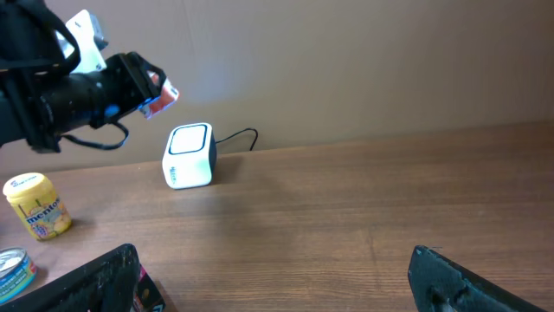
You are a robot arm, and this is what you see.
The separation between the fingertips and the can @ (18, 269) measures 43.0 centimetres.
